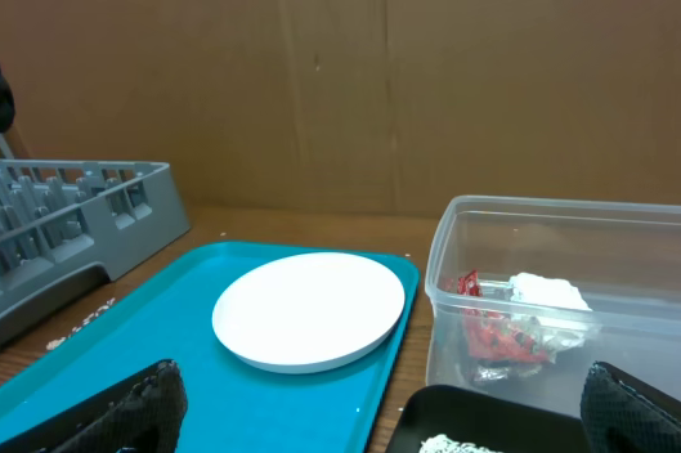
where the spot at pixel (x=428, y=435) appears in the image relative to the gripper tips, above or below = Below.
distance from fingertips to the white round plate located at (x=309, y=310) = 334 mm.
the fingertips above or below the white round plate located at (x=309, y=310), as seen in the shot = Below.
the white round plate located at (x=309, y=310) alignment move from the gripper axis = 74 mm left, 176 mm down.
